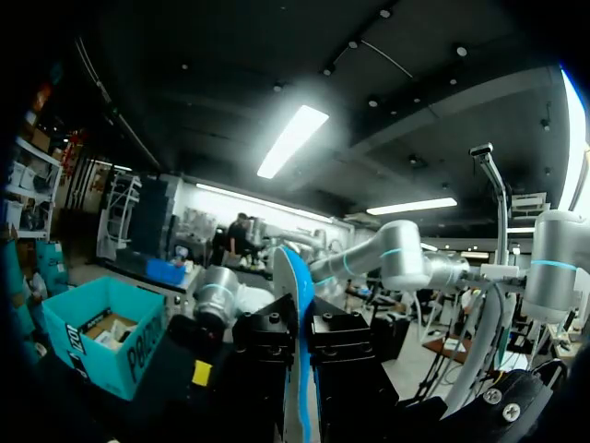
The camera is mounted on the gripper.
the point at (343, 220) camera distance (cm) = 530
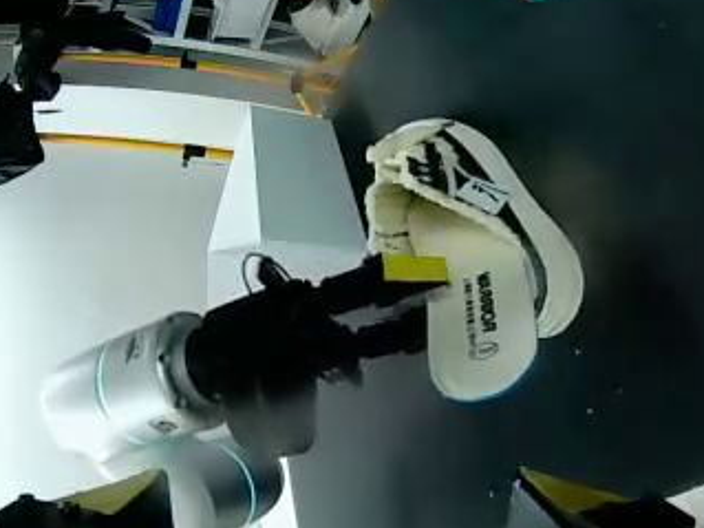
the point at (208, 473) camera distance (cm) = 32
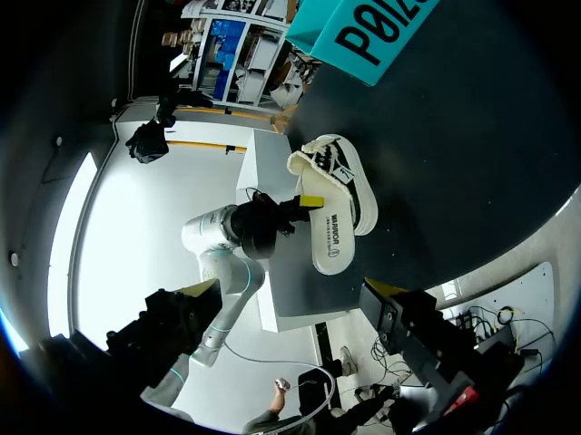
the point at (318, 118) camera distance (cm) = 51
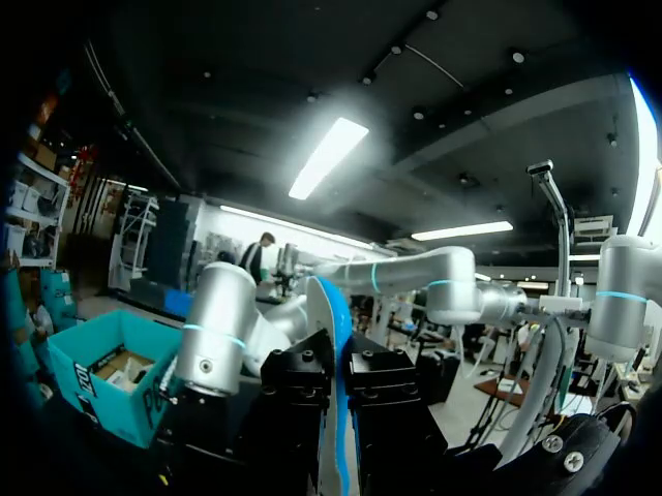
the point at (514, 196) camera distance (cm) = 254
